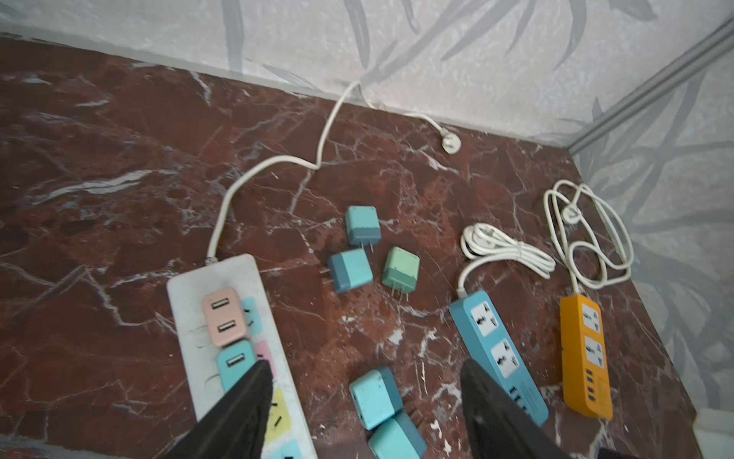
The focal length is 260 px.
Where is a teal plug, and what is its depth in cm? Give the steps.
Location: (350, 268)
Edges: (331, 275), (368, 264)
Size in the image = sqrt((368 - 331)^2 + (275 - 264)^2) = 39 px
Physical size: about 4.8 cm
Depth = focal length * physical size / size in the image = 260 * 4.8 / 39 = 32.0 cm
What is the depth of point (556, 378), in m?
0.385
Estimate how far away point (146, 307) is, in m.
0.255
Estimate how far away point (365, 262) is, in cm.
32.4
